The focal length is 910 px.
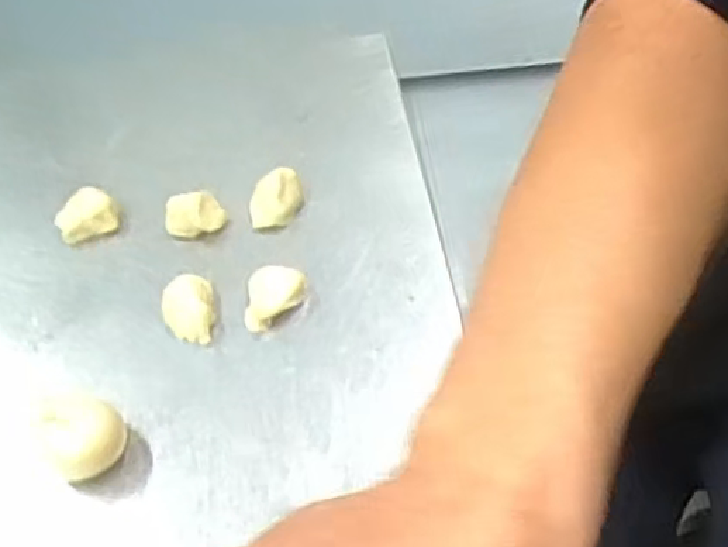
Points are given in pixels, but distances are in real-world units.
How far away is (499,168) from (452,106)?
8.07 inches

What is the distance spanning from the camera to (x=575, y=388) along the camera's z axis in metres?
0.251

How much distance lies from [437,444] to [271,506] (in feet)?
0.452

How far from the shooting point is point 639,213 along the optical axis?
0.281 m

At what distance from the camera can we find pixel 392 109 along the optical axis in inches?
19.14

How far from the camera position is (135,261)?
431mm

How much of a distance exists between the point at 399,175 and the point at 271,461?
0.528 ft

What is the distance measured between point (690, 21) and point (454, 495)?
180 millimetres

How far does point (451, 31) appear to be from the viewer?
1861 mm

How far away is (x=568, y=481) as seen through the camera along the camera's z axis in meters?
0.237

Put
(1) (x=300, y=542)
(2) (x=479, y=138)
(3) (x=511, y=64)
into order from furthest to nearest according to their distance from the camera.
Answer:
(3) (x=511, y=64)
(2) (x=479, y=138)
(1) (x=300, y=542)

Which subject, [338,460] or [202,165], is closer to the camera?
[338,460]

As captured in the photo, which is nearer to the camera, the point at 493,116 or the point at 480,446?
the point at 480,446

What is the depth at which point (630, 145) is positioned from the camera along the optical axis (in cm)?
29.3

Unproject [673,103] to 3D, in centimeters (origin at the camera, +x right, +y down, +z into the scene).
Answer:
(10.1, -5.5, 29.4)

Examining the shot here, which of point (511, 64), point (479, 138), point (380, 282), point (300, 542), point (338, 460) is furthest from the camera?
point (511, 64)

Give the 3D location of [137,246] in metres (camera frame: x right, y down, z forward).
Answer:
(-0.108, -0.013, 0.437)

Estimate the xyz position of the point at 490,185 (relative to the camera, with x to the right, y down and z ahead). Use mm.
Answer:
(248, -172, 1776)

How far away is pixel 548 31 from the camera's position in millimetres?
2043

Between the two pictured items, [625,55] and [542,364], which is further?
[625,55]

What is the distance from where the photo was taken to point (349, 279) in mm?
424

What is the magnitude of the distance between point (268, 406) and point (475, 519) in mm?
171

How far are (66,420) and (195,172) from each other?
15.2 cm
